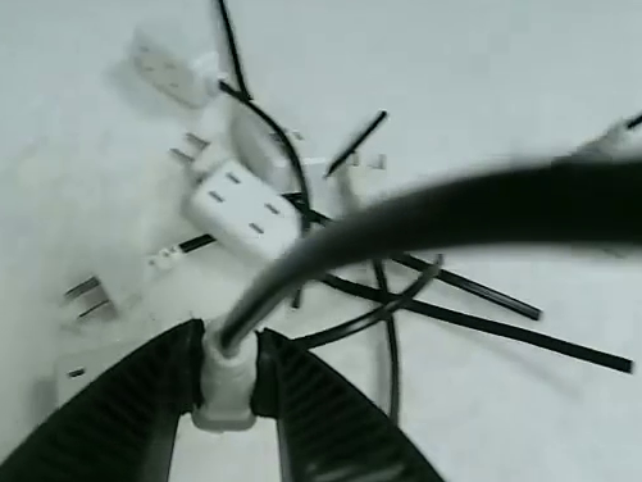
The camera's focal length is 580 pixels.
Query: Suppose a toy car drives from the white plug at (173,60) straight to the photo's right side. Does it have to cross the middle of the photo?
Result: yes
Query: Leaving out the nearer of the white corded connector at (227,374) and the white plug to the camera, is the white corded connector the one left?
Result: no
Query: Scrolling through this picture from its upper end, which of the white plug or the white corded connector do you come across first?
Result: the white plug
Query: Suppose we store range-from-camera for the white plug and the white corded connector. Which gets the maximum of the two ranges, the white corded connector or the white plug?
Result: the white plug
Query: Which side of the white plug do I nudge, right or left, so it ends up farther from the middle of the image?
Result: right
